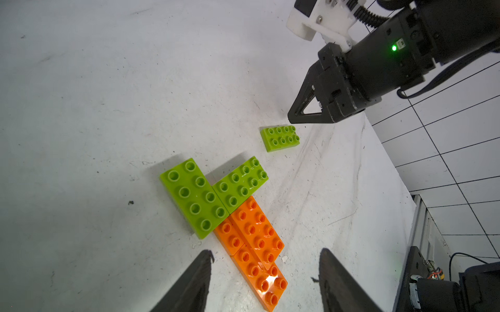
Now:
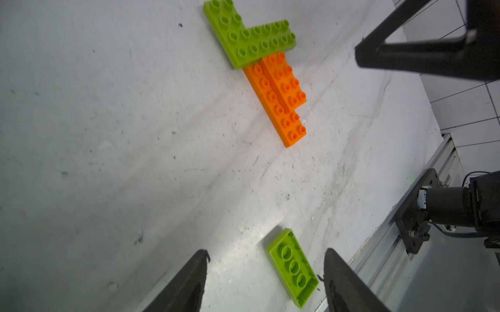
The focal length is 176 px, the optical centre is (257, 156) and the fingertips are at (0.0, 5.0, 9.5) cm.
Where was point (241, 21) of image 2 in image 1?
[204, 185]
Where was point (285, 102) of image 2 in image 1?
[259, 259]
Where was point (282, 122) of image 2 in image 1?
[258, 284]
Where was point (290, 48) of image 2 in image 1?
[261, 185]
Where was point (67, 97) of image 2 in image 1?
out of view
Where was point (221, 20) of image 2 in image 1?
[180, 194]
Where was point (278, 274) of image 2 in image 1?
out of view
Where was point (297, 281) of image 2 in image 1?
out of view
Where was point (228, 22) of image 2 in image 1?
[189, 193]
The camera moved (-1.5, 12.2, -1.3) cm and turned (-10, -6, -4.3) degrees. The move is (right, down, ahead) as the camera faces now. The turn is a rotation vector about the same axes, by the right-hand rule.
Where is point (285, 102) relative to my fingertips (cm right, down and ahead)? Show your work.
Same point in image 1: (259, 259)
Lens distortion: small
Without the rotation = (259, 259) rotated by (10, 6, 4.3) degrees = (271, 222)
Shift in y = 222 − 102 = 120 px
Pixels from centre = 222 − 156 = 66 px
Depth = (focal length × move down − pixels from centre × move ahead) / shift = (176 × 12.2 − 66 × (-1.3)) / 120 = (2147.2 − (-85.8)) / 120 = 2233 / 120 = 18.6 cm
Right of the camera ≈ 3.0 cm
Down from the camera ≈ -5.4 cm
From the fingertips = (right, down, depth) − fingertips = (3.0, -5.4, 18.6) − (0.0, 5.0, 9.5) = (3.0, -10.4, 9.1) cm
Would the fingertips close on that exact spot? no
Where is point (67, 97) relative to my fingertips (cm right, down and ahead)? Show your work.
Same point in image 1: out of view, so can't triangulate
Estimated depth ≈ 12.2 cm
Right of the camera ≈ -13.3 cm
Down from the camera ≈ -3.9 cm
From the fingertips = (right, down, depth) − fingertips = (-13.3, -3.9, 12.2) − (0.0, 5.0, 9.5) = (-13.3, -8.9, 2.7) cm
Would the fingertips close on that exact spot? no
